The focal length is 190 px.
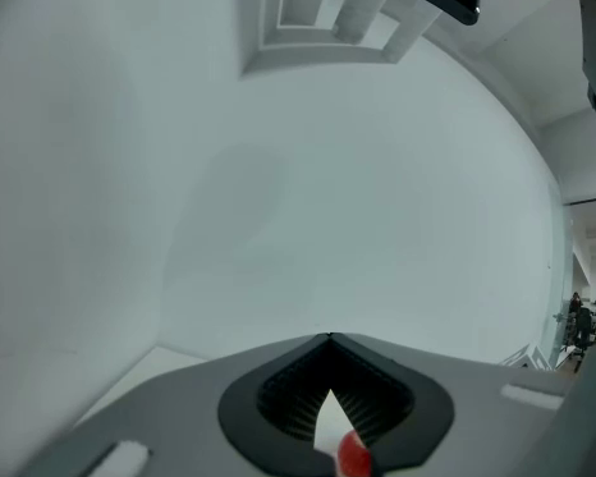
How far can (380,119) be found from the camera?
58.0 centimetres

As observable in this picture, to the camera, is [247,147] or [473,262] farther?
[473,262]

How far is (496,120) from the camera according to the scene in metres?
0.74

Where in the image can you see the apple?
(353,462)

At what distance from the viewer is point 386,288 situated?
1.735 ft

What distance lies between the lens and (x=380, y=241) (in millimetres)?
538

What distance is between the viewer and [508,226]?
25.91 inches

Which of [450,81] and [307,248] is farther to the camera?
[450,81]

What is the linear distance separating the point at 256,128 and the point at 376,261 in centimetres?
52.2

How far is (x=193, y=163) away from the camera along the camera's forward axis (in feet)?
1.60

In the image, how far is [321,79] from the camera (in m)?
0.56

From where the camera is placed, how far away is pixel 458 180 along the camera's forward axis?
614 mm

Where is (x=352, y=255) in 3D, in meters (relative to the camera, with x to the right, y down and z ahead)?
(0.151, 0.047, 0.523)

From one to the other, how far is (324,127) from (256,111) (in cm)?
20.8

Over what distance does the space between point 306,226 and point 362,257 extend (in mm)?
184

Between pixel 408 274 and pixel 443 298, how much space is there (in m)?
0.20

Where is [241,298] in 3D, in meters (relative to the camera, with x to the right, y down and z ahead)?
(-0.146, 0.150, 0.477)

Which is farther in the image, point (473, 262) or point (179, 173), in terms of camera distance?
point (473, 262)
